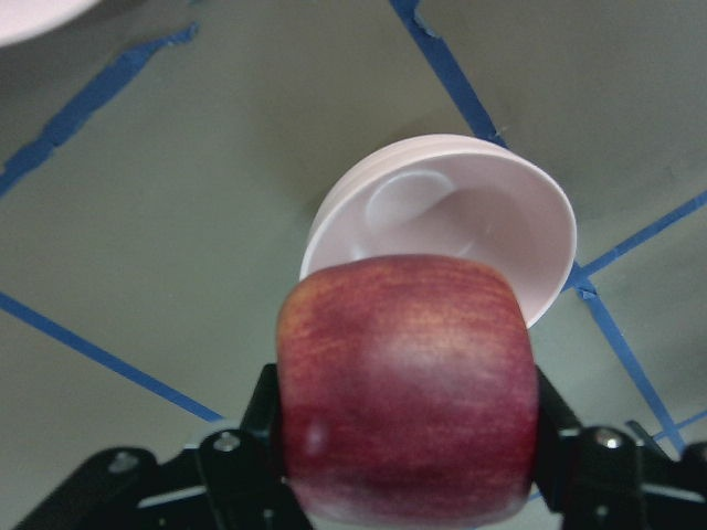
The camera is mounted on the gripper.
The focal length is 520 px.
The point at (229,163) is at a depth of 23.4 cm.
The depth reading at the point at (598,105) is 24.5 cm.
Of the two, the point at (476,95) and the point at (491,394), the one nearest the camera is the point at (491,394).
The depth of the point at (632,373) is 38.3 cm.
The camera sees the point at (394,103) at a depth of 22.9 cm.
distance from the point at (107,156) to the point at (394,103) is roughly 12.7 cm
